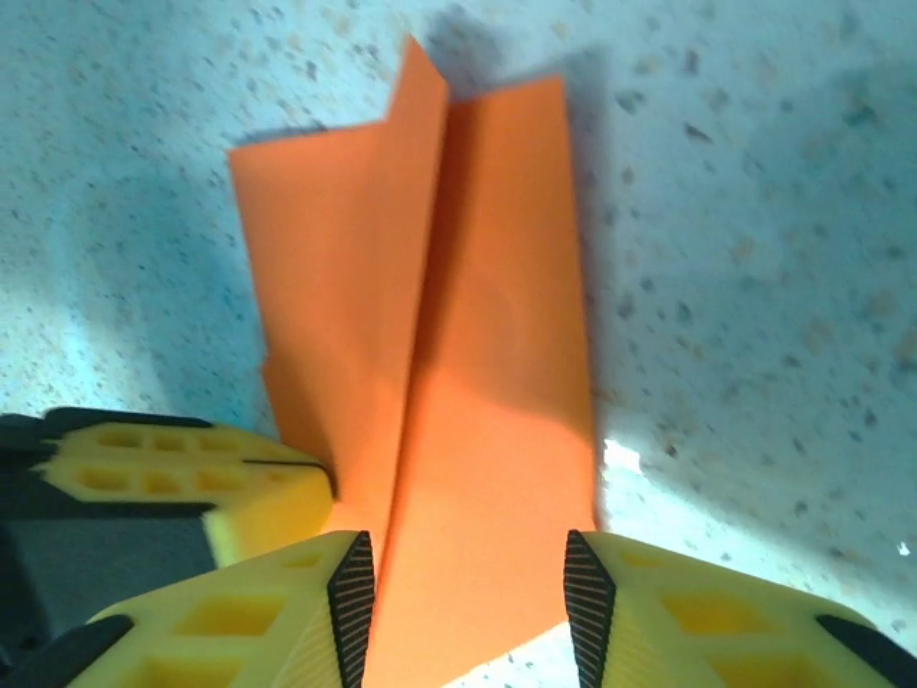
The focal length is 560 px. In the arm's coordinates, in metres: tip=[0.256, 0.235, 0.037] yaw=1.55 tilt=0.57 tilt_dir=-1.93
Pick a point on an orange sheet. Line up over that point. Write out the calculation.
Orange sheet: pixel (482, 486)
Where the gripper would land: (543, 479)
Error right in the image ≈ -0.015 m
Error up in the image ≈ -0.005 m
Image right, in the arm's axes = (cos(yaw), sin(yaw)) = (cos(1.55), sin(1.55)) = (0.021, 1.000)
Image up, in the arm's axes = (-sin(yaw), cos(yaw)) = (-1.000, 0.021)
Move = error right × image right + error up × image up = -0.015 × (0.021, 1.000) + (-0.005) × (-1.000, 0.021) = (0.005, -0.015) m
Target = tip + move = (0.256, 0.235) + (0.005, -0.015) = (0.261, 0.220) m
Distance to move = √(0.005² + (-0.015)²) = 0.016 m
Lined up already (within 0.02 m)? 0.016 < 0.02, so yes
